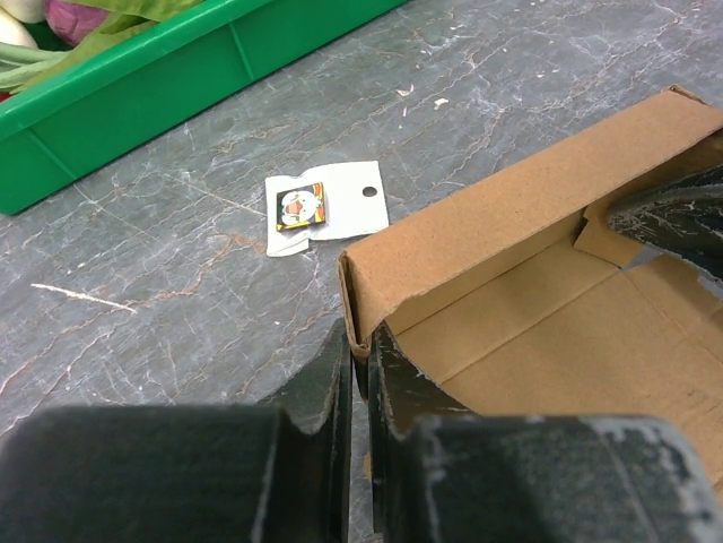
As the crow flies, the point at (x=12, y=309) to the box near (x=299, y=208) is 161 millimetres.
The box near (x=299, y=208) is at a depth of 230 millimetres.
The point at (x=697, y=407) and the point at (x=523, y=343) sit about 67 millimetres from each other.
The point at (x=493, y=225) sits 123 millimetres from the camera.
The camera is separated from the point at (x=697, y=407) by 167 millimetres.
